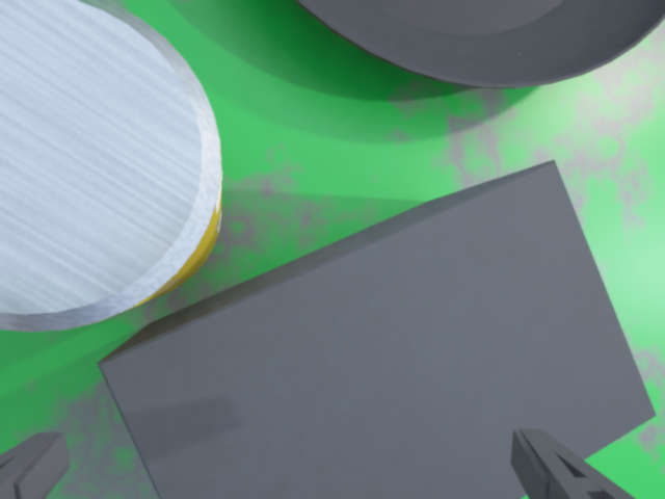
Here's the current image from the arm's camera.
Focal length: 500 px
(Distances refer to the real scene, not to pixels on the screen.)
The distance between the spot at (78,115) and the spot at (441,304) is 9.9 cm.
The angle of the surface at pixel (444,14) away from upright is 90 deg.
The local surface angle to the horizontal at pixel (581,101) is 0 deg.
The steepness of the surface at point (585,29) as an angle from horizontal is 33 deg.
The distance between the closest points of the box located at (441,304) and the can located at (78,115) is 0.9 cm.
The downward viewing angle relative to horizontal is 77 deg.
